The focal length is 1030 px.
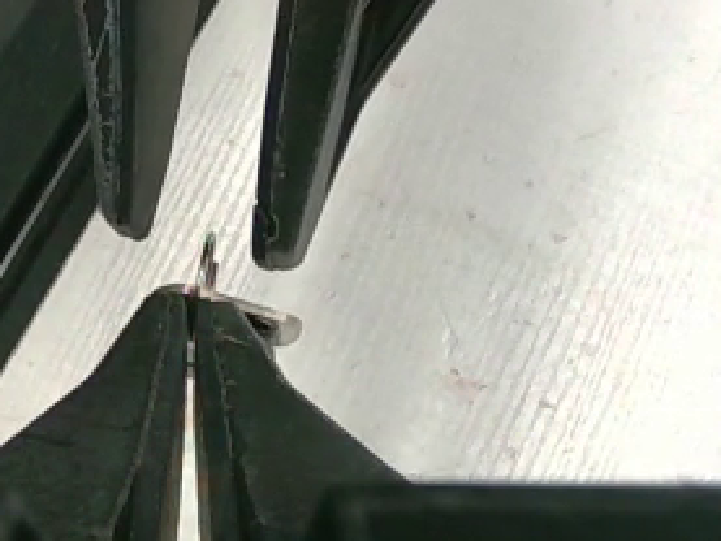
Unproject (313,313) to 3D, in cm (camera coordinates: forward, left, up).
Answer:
(31.3, 1.5, -1.3)

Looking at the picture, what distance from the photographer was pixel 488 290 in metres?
0.32

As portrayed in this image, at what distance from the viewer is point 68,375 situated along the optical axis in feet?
1.00

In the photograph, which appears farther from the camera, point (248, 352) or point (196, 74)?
point (196, 74)

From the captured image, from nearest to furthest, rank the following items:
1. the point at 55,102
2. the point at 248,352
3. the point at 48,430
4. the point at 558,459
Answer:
the point at 48,430, the point at 248,352, the point at 558,459, the point at 55,102

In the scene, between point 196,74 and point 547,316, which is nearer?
point 547,316

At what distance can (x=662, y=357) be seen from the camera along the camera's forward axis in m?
0.31

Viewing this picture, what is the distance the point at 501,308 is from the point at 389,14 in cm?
16.9

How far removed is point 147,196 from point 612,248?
0.668ft

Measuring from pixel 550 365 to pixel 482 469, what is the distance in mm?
37

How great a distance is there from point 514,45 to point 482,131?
0.03 m

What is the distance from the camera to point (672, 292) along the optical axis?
319 mm

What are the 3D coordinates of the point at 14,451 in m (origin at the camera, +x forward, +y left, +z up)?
(0.088, 0.030, -0.016)

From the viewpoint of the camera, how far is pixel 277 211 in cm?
14.0

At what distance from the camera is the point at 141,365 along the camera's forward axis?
0.11m

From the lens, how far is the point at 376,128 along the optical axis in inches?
13.05

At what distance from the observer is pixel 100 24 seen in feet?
0.42

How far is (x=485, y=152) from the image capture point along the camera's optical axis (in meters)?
0.33

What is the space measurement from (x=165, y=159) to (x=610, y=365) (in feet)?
0.64

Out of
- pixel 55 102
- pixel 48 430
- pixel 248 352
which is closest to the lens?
pixel 48 430

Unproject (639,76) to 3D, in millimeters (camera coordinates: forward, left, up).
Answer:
(339, -88, 62)

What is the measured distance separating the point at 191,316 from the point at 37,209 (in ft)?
0.66
